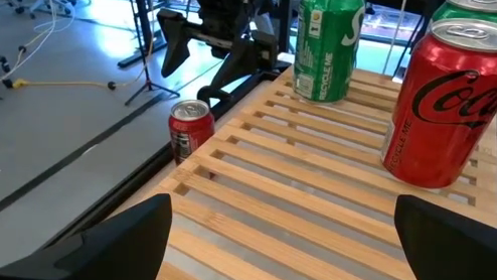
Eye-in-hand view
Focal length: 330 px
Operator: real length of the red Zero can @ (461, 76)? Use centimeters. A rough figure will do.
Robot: Roughly 13 cm.
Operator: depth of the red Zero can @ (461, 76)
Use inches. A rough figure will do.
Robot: Somewhere near 8 in.
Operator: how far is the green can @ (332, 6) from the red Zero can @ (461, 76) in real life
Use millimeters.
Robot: Around 149 mm, point to point.
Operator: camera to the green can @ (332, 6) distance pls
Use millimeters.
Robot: Roughly 309 mm.
